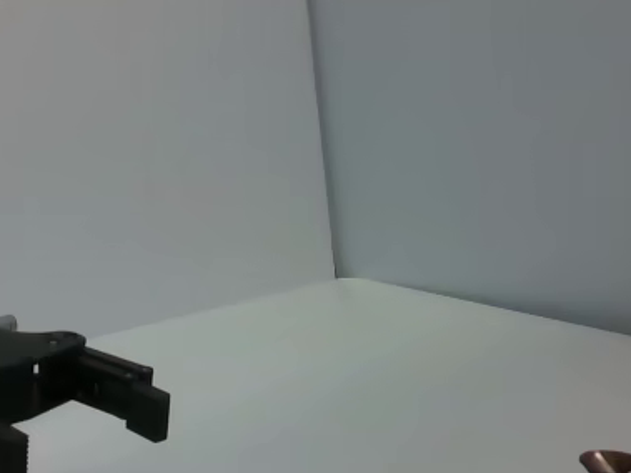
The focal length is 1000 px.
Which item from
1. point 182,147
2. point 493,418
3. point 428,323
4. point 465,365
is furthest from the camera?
point 182,147

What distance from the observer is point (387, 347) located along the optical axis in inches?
30.10

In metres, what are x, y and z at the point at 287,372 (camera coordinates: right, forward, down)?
(-0.020, 0.729, 0.099)

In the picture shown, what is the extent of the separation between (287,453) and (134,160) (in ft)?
1.281

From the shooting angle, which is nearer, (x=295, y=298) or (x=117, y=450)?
(x=117, y=450)

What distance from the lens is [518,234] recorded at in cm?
80.6

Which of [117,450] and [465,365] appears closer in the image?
[117,450]

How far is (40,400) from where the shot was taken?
0.404 meters

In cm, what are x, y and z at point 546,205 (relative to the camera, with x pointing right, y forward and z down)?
(17.3, 77.5, -2.3)

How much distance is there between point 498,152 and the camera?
0.803m

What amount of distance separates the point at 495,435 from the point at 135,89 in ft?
1.524

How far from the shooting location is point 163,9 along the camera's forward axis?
0.881m

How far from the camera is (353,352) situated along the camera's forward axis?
0.759 m

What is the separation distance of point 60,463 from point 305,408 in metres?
0.158

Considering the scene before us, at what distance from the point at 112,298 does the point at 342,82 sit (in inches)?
11.44

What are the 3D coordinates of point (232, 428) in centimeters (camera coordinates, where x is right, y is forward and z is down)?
(-5.2, 62.3, 12.0)

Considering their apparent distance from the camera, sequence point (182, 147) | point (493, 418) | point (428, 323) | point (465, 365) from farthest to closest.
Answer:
point (182, 147)
point (428, 323)
point (465, 365)
point (493, 418)

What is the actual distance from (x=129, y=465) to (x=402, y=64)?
0.443 metres

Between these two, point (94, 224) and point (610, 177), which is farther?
point (94, 224)

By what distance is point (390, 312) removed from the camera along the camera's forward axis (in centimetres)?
86.1

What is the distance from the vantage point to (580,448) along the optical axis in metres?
0.543

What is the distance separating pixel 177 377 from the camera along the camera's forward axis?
2.438 ft

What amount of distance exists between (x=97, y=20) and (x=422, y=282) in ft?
1.195
